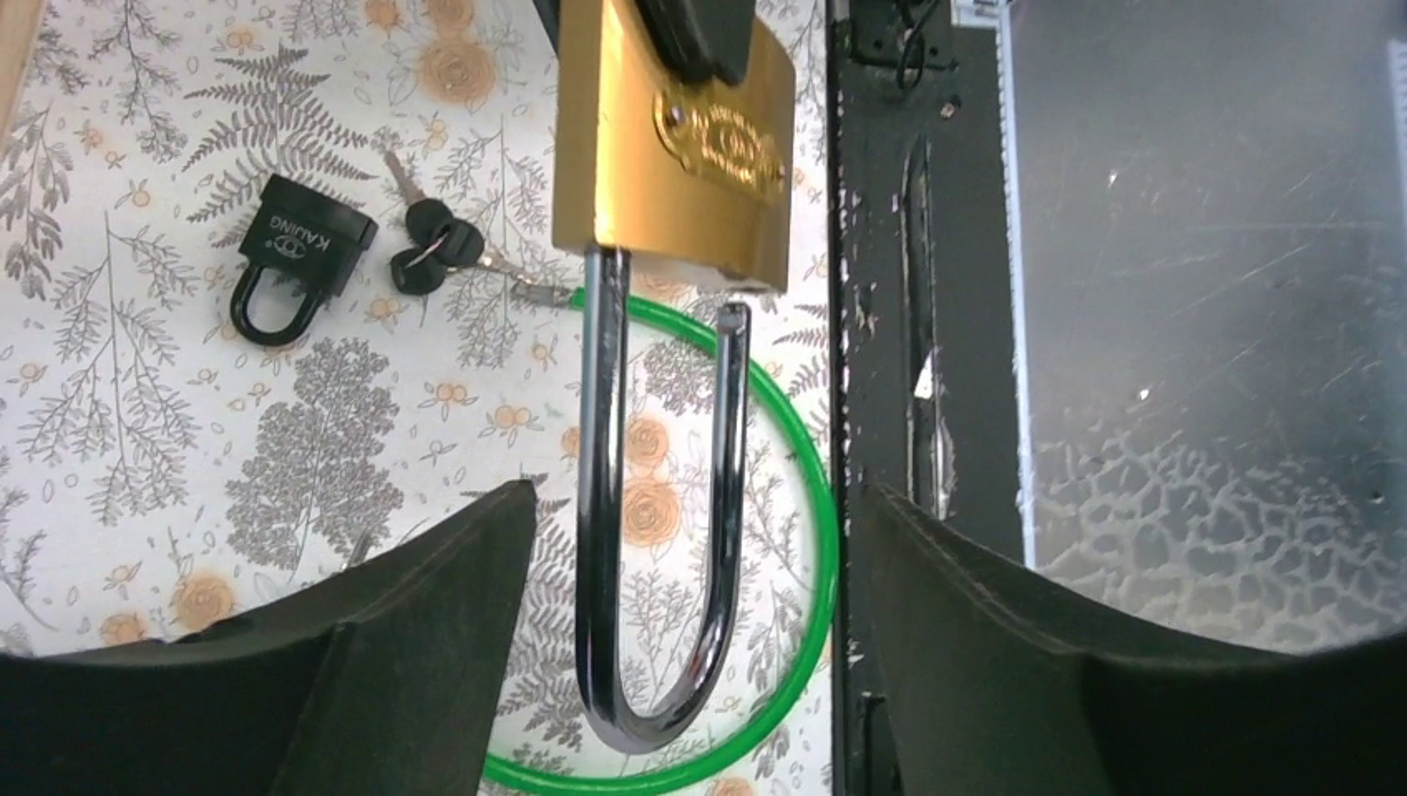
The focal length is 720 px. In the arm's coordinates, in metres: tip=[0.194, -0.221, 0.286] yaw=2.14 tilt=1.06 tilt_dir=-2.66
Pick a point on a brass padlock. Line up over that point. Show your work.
Brass padlock: pixel (671, 194)
Going straight down, the gripper lands at: (631, 522)
Error right in the picture ≈ -0.011 m (as if seen from straight overhead; perspective puts the point's pixel right of the landing spot)
Error up in the picture ≈ 0.040 m
Picture right, in the arm's axes = (cos(yaw), sin(yaw)) = (cos(2.14), sin(2.14)) = (-0.539, 0.842)
Picture up, in the arm's axes = (-sin(yaw), cos(yaw)) = (-0.842, -0.539)
Move = error right × picture right + error up × picture up = -0.011 × (-0.539, 0.842) + 0.040 × (-0.842, -0.539) = (-0.028, -0.031) m
New position = tip + move = (0.194, -0.221) + (-0.028, -0.031) = (0.166, -0.252) m
Distance to move = √((-0.028)² + (-0.031)²) = 0.042 m
Already lined up (within 0.02 m)? 0.042 ≥ 0.02, so no
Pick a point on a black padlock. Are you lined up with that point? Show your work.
Black padlock: pixel (309, 236)
Going straight down, the gripper lands at: (631, 522)
Error right in the picture ≈ -0.178 m
Error up in the picture ≈ 0.149 m
Picture right, in the arm's axes = (cos(yaw), sin(yaw)) = (cos(2.14), sin(2.14)) = (-0.539, 0.842)
Picture up, in the arm's axes = (-sin(yaw), cos(yaw)) = (-0.842, -0.539)
Move = error right × picture right + error up × picture up = -0.178 × (-0.539, 0.842) + 0.149 × (-0.842, -0.539) = (-0.030, -0.230) m
New position = tip + move = (0.194, -0.221) + (-0.030, -0.230) = (0.164, -0.451) m
Distance to move = √((-0.030)² + (-0.230)²) = 0.232 m
Lined up (within 0.02 m)? 0.232 ≥ 0.02, so no
